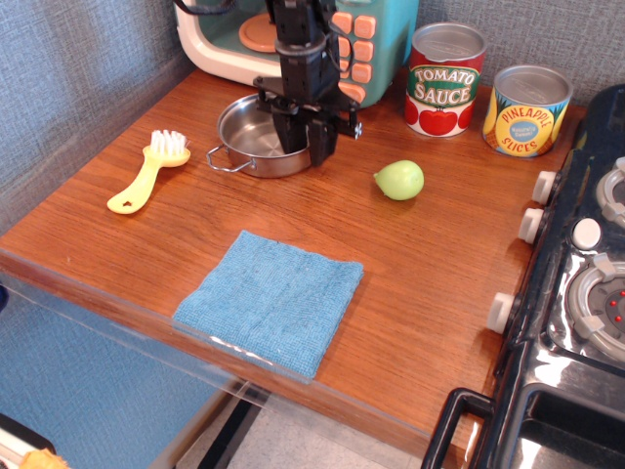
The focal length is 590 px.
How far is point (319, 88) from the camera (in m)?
0.477
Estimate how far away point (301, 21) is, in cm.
43.2
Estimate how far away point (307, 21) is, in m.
0.431
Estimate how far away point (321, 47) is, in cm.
44.7
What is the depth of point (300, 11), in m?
0.427
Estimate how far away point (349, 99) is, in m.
0.472
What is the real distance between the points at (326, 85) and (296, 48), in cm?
5.1
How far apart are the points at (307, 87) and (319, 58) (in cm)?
2.4
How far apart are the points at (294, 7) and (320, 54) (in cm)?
4.6
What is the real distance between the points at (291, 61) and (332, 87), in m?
0.045
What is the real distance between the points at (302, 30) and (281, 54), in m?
0.024
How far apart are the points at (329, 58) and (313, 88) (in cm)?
2.8
